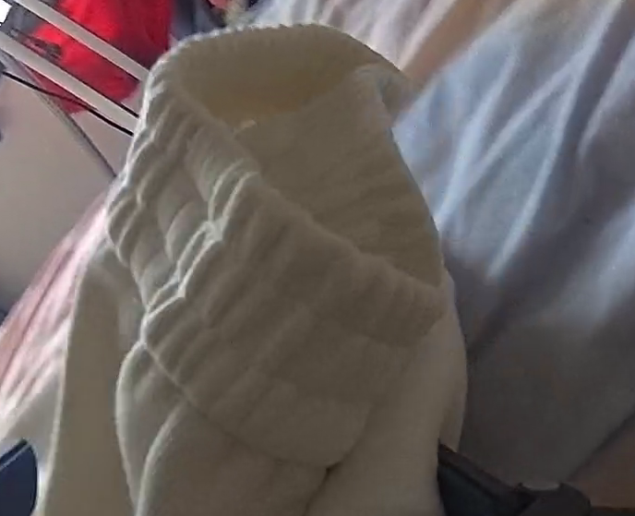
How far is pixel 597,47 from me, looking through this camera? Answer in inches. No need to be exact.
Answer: The depth is 10 in.
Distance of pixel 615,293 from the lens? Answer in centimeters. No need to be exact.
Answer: Estimated at 19 cm.
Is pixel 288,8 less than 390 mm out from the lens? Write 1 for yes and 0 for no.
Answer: 0
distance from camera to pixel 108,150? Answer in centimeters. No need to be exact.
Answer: It's roughly 177 cm from the lens.
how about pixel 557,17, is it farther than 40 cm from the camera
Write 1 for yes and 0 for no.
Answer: 0
